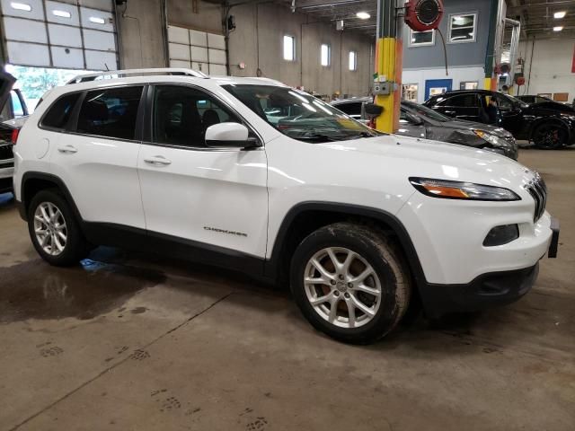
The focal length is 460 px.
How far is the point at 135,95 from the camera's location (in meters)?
3.37

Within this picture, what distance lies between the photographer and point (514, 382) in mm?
2318

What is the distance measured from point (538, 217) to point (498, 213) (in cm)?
58

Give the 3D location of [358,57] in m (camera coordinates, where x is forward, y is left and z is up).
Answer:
(29.14, -4.51, 10.01)

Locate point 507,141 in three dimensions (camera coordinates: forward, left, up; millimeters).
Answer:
(7820, -3723, 1256)

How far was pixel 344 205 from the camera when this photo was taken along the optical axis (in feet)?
8.22

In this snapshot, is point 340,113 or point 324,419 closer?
point 324,419

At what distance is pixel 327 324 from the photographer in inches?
106

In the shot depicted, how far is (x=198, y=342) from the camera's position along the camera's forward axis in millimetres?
2752

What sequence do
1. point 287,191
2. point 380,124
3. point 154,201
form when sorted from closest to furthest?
point 287,191
point 154,201
point 380,124

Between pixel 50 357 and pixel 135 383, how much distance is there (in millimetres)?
620

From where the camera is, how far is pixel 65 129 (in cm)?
371

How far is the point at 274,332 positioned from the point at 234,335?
0.25 m

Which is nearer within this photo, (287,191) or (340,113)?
(287,191)

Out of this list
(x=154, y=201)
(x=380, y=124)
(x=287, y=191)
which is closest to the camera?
(x=287, y=191)

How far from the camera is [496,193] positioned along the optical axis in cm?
233

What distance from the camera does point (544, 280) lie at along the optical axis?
366 cm

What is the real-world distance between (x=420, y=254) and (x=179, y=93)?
196 centimetres

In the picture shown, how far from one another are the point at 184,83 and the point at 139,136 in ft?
1.61

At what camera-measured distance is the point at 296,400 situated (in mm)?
2205

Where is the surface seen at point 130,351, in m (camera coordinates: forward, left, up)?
(2.66, 0.90, -0.78)

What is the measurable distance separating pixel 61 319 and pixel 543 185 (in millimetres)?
3263

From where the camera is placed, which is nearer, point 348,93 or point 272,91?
point 272,91
